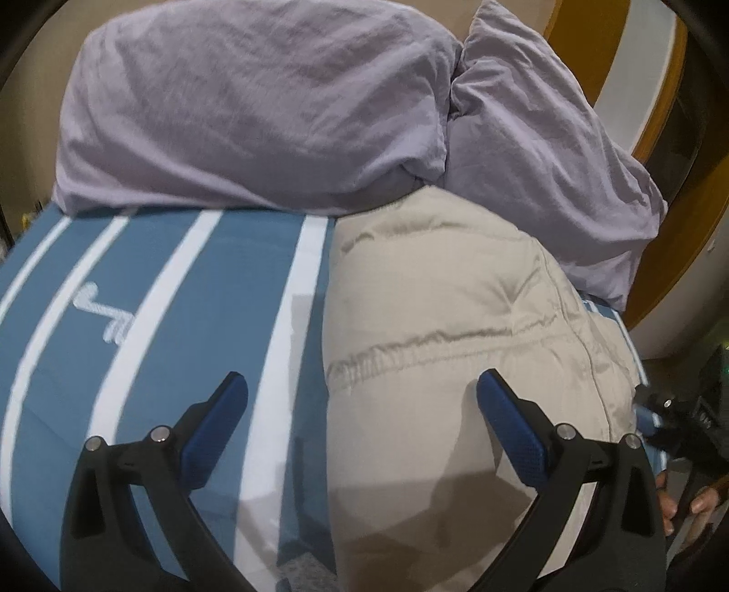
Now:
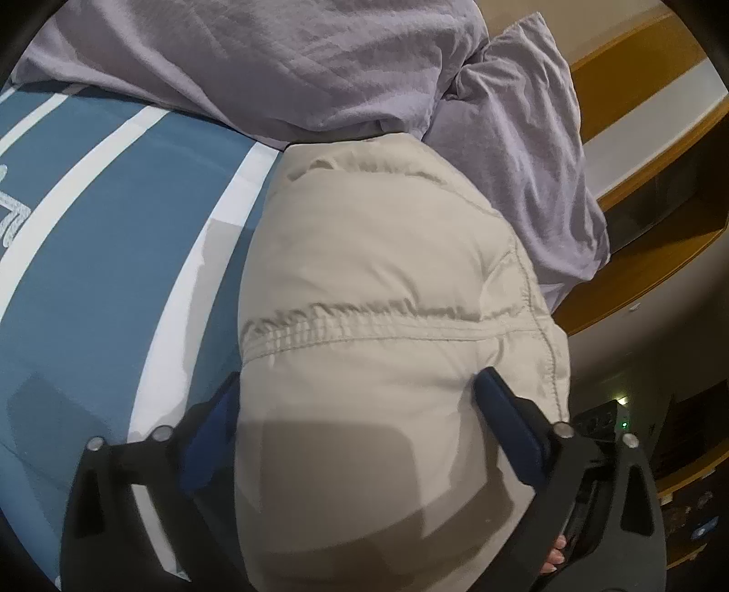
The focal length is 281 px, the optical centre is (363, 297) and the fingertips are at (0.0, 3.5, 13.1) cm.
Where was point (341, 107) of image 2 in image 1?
[364, 165]
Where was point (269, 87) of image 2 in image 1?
[298, 169]
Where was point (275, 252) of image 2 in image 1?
[341, 313]
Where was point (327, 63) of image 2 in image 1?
[336, 134]
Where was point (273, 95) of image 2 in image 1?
[304, 175]
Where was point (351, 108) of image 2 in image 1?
[373, 162]
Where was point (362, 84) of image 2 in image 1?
[373, 139]
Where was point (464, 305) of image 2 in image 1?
[493, 326]
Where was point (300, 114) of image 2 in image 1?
[333, 183]
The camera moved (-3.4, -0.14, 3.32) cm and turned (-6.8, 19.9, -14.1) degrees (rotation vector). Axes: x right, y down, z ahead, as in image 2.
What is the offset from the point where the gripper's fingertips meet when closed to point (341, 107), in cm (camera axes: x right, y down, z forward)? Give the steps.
Same point in image 1: (364, 165)
Lens distortion: too large to triangulate
Depth by eye ≈ 23.9 cm
Right of the camera ≈ -2.3 cm
Down from the camera ≈ -19.4 cm
Offset = (right, down, depth) - fingertips = (-2.3, -19.4, 23.9) - (0.0, 3.5, 13.1) = (-2.3, -22.9, 10.8) cm
Between the fingers? no
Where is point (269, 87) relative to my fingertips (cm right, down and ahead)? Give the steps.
Same point in image 1: (298, 169)
Lens distortion: too large to triangulate
Depth by eye ≈ 20.0 cm
Right of the camera ≈ -8.9 cm
Down from the camera ≈ -19.9 cm
Offset = (right, down, depth) - fingertips = (-8.9, -19.9, 20.0) - (0.0, 3.5, 13.1) = (-8.9, -23.4, 6.9) cm
Between the fingers? no
